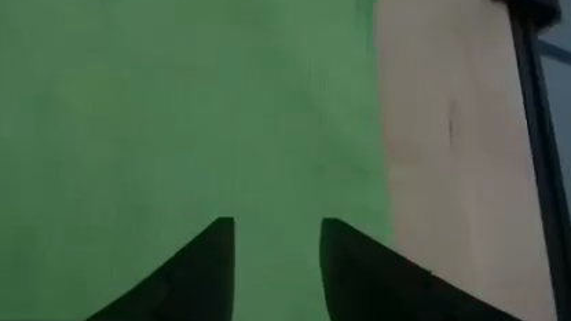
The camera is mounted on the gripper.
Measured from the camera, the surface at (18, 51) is 15 cm away.
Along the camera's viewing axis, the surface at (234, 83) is 19 cm out.
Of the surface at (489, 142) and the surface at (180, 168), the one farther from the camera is the surface at (489, 142).
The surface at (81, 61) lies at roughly 16 cm from the camera.
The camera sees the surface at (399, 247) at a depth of 20 cm.
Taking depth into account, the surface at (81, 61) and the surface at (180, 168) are 6 cm apart.
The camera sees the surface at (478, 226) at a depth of 22 cm.
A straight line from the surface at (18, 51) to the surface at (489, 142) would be 22 cm long.
